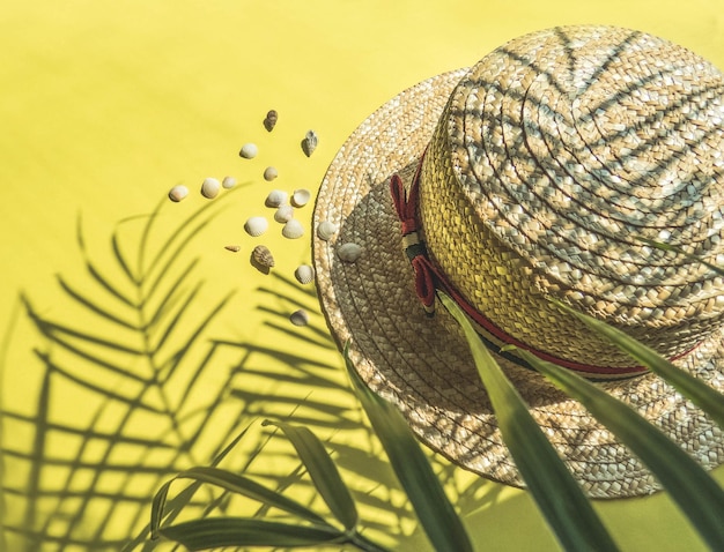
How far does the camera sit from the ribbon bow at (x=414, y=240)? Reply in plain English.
Close to 59.6 cm.
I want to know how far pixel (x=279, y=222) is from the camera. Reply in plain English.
The camera is 71.2 cm from pixel (x=279, y=222).
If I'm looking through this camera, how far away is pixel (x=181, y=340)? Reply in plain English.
66.3 cm or so.
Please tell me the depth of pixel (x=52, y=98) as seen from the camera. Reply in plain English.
The camera is 75.2 cm from pixel (x=52, y=98).
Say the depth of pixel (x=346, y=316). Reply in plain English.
That's 63.0 cm.
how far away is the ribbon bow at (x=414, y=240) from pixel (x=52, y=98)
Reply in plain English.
About 33.9 cm, straight-line.
